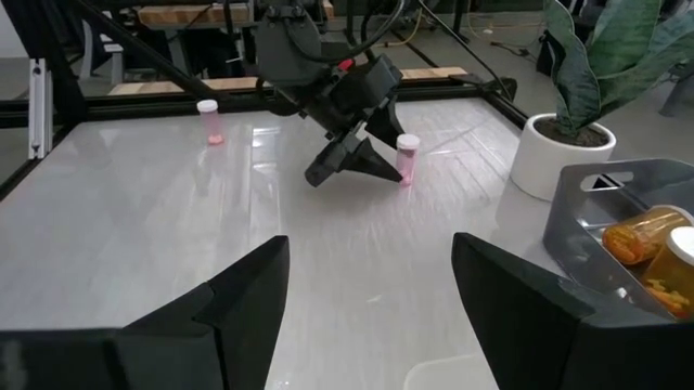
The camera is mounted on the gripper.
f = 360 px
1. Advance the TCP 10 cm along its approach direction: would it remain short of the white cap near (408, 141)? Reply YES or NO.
YES
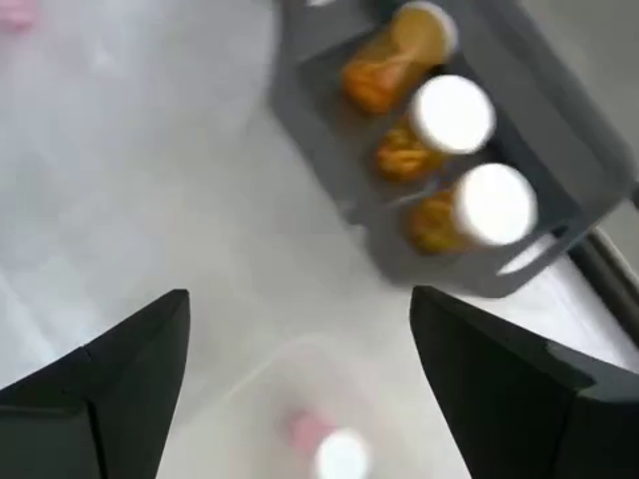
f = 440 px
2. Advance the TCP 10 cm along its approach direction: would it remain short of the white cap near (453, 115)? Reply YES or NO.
YES
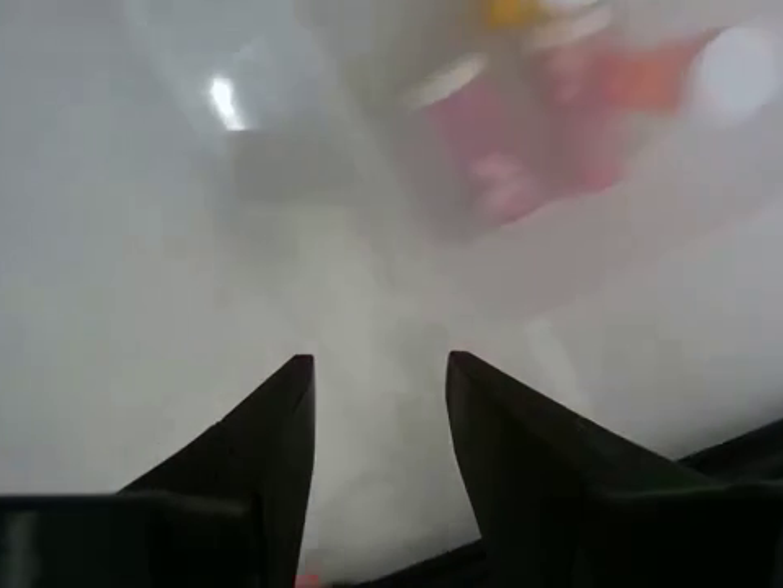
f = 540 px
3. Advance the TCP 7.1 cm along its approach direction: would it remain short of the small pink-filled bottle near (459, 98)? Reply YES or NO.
YES
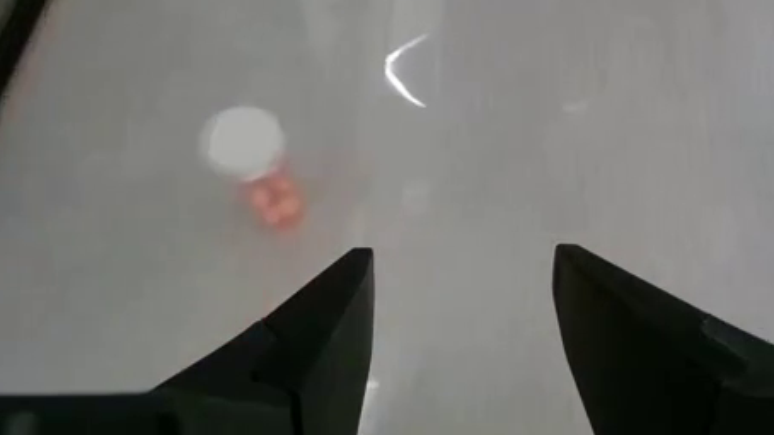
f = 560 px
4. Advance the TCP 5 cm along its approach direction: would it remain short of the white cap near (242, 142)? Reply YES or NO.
YES
